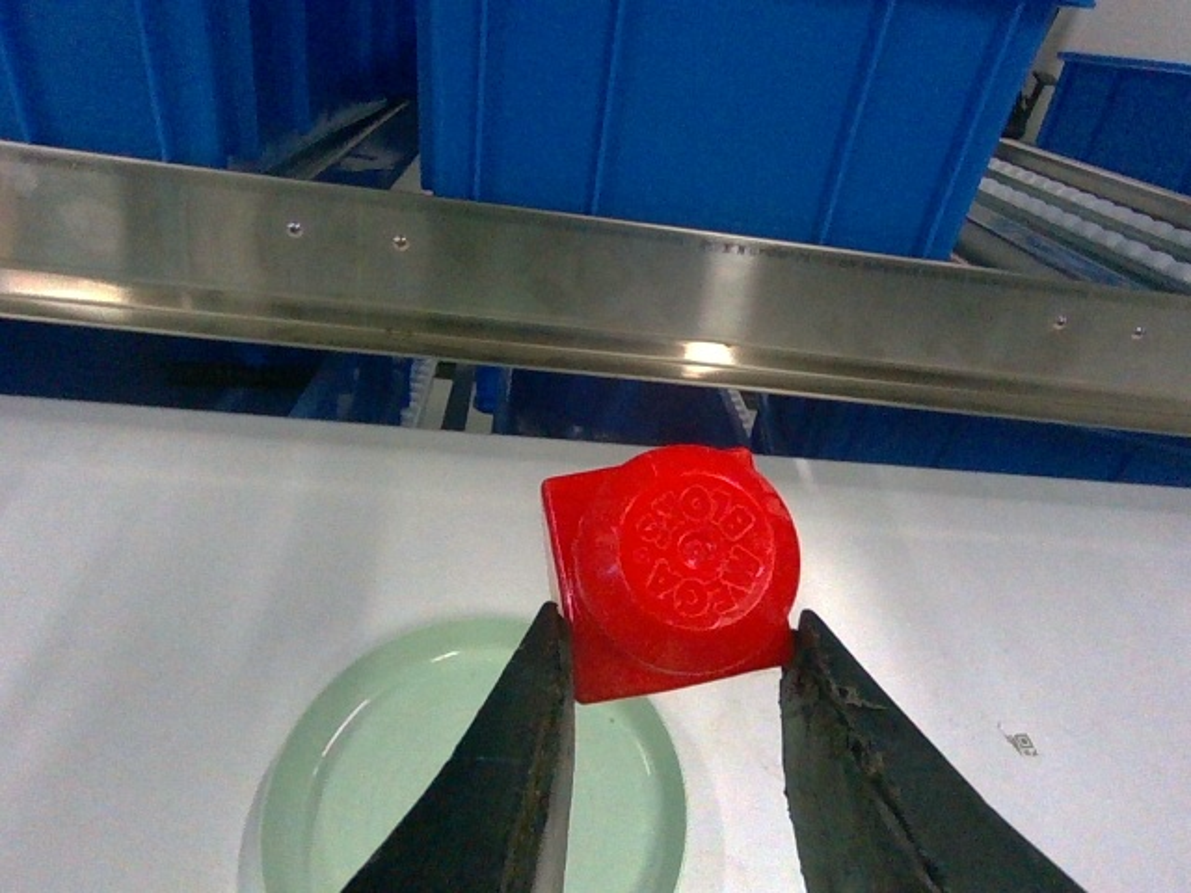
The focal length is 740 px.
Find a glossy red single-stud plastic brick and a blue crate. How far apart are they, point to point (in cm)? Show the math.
Glossy red single-stud plastic brick: at (676, 540), depth ≈ 9.6 cm
Blue crate: at (1119, 116), depth ≈ 119.5 cm
Gap in the image plane ≈ 100.1 cm
Depth gap = 119.5 - 9.6 = 109.9 cm
Total distance = √(gap in the image plane² + depth gap²) = √(100.1² + 109.9²) = 148.7 cm
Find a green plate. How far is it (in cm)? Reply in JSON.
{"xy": [386, 724], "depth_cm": 36.0}
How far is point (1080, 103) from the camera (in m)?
1.269
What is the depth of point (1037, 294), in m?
0.464
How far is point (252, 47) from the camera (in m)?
0.400
